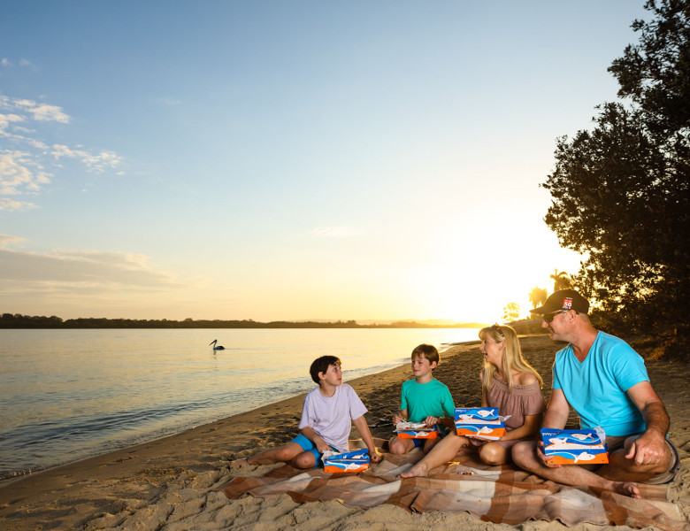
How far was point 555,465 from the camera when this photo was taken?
150 inches

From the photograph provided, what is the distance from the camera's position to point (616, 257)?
40.7 ft

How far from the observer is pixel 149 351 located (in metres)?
38.3

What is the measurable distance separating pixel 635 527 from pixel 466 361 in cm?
1987

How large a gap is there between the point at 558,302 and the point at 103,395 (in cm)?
1609

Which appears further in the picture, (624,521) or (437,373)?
(437,373)

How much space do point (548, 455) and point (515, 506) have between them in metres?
0.50

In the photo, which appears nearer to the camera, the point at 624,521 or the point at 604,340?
the point at 624,521

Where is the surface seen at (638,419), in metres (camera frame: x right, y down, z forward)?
(2.50, 1.31, 3.82)

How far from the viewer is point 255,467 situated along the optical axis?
17.1 ft

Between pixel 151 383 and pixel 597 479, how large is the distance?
17974mm

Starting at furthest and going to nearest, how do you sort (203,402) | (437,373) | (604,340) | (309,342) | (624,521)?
1. (309,342)
2. (437,373)
3. (203,402)
4. (604,340)
5. (624,521)

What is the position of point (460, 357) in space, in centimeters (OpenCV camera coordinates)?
(668, 535, 2595)

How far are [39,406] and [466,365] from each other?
1582cm

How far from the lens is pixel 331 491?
4.16 m

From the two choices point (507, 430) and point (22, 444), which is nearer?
point (507, 430)

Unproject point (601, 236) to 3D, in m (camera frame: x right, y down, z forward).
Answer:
(7.55, -0.84, 13.17)

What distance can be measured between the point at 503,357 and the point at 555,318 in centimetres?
100

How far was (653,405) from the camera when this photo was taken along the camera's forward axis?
350 cm

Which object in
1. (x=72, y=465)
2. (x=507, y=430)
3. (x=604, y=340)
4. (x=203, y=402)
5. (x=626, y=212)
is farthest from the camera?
(x=203, y=402)

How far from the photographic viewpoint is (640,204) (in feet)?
37.9

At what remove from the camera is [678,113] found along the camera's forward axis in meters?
10.2

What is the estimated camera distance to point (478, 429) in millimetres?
4523
